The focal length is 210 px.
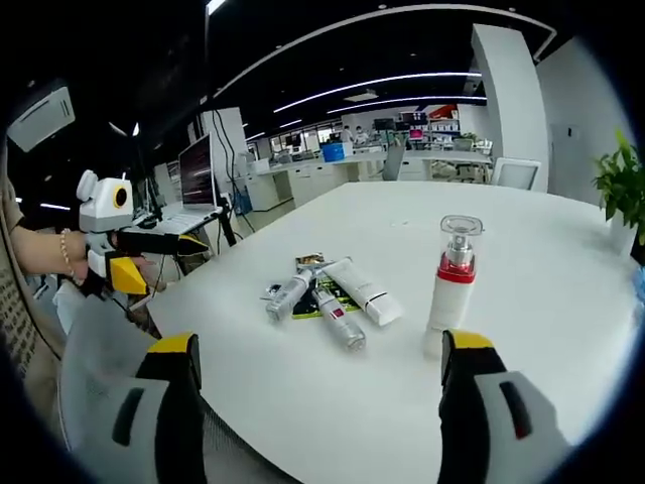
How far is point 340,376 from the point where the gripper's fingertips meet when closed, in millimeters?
136

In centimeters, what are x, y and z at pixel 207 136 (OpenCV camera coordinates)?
(-34.5, -32.2, 52.5)

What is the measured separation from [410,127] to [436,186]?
4350mm

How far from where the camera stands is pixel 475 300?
10.13 inches

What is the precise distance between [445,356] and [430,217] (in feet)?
1.882

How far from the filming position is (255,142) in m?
5.366

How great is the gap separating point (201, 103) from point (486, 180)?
12.737 ft

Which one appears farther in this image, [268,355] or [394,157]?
[394,157]

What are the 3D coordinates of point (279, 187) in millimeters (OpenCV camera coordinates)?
(-770, -1049, 3925)

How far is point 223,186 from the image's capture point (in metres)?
4.083

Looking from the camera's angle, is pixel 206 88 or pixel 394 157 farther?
pixel 394 157

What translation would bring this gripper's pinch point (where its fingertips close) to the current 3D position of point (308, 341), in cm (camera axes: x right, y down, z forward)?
(-2.7, 8.5, 14.7)

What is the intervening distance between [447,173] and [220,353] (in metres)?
4.554

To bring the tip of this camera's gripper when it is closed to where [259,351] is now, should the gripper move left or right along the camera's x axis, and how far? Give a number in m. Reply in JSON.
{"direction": "left", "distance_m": 0.098}

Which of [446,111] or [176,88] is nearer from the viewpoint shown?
[176,88]

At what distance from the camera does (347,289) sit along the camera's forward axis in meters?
0.340

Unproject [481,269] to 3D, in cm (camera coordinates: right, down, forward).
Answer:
(30.5, 5.3, 31.3)

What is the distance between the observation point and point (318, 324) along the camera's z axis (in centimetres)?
30.2

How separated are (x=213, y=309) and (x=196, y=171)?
19.62 inches

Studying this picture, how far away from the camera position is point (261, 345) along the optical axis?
0.913ft

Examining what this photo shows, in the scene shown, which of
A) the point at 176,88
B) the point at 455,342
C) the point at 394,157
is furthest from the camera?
the point at 394,157

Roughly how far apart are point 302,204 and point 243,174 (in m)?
1.537

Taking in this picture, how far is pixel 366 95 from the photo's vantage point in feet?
15.562

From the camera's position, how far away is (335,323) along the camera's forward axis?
264 mm

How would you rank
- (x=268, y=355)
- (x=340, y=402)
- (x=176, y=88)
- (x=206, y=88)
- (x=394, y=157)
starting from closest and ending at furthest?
(x=340, y=402), (x=268, y=355), (x=206, y=88), (x=176, y=88), (x=394, y=157)

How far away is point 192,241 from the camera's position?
26.0 centimetres

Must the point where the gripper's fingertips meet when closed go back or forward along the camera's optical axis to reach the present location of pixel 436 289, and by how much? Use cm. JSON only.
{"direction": "forward", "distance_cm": 4.4}
